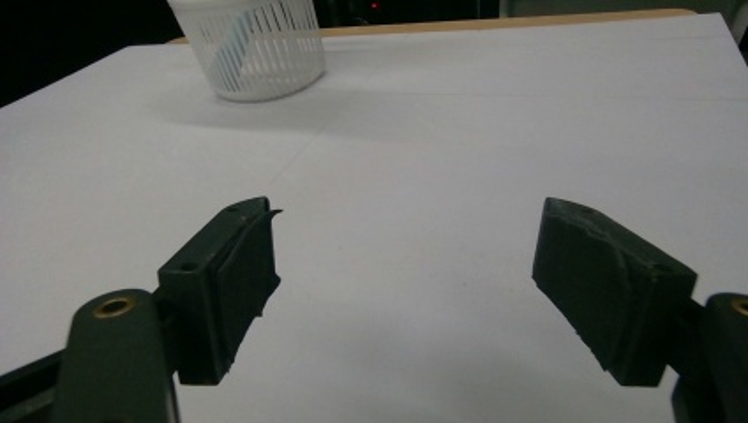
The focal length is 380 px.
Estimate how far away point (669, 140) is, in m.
0.223
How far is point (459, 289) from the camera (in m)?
0.173
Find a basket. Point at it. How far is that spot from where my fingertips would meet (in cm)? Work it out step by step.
Where the fingertips would meet: at (403, 240), depth ≈ 11.2 cm
Basket: at (253, 37), depth ≈ 32.3 cm
Ahead = object depth − fingertip depth = 32.3 − 11.2 = 21.1 cm
Right of the fingertips ≈ -11.0 cm
Down from the fingertips ≈ -15.7 cm
Distance = √(ahead² + right² + down²) = √(21.1² + (-11.0)² + (-15.7)²) = 28.5 cm
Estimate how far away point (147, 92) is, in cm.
45.1
